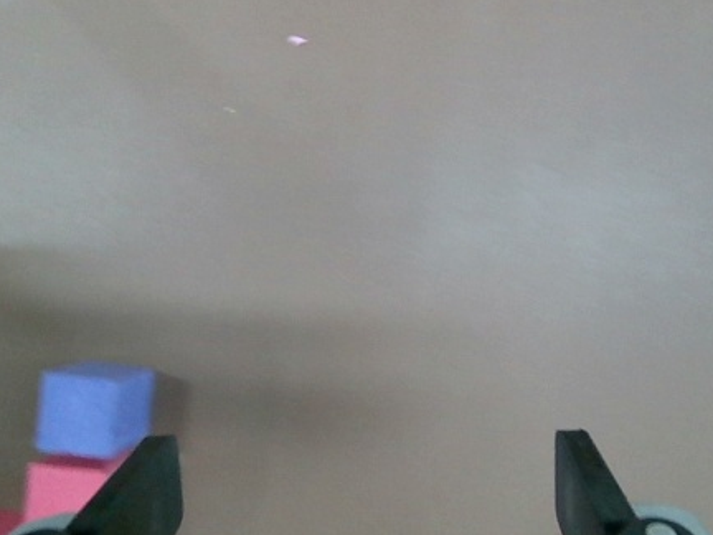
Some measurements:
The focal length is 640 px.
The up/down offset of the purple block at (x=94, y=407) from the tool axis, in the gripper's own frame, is 128 mm down.
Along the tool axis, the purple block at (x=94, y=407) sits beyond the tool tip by 308 mm.
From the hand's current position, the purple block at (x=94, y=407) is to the left.
